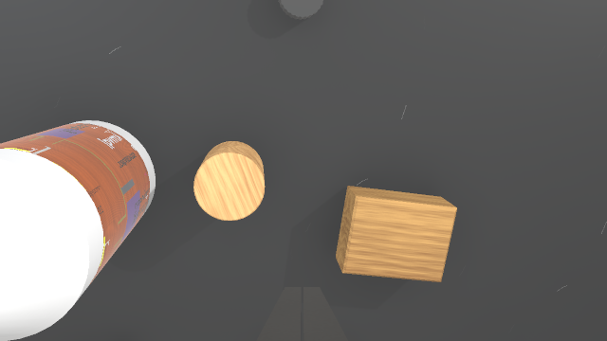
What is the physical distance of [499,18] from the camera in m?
0.27

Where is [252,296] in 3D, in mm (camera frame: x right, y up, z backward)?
(-32, -80, -295)

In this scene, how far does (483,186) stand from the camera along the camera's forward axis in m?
0.29

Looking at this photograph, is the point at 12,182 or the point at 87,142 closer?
the point at 12,182

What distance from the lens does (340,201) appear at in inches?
11.33

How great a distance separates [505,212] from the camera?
301 mm

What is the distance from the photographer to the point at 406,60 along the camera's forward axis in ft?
0.90

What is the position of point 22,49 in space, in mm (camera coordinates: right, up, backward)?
(-152, 65, -251)

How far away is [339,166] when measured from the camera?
11.14 inches

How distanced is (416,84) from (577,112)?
0.346 ft

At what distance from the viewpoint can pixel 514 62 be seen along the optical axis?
0.28 m

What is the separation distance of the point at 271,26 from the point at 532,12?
15.4cm

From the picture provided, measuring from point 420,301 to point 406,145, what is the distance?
0.348 ft

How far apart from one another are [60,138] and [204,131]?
0.277ft

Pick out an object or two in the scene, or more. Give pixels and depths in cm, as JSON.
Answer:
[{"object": "block", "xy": [395, 234], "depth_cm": 26.7}, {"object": "cylinder", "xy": [229, 181], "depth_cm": 23.7}, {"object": "bottle", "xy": [64, 216], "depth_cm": 15.8}]

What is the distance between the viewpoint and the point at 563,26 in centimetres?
27.8

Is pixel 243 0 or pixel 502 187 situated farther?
pixel 502 187

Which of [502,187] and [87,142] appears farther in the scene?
[502,187]
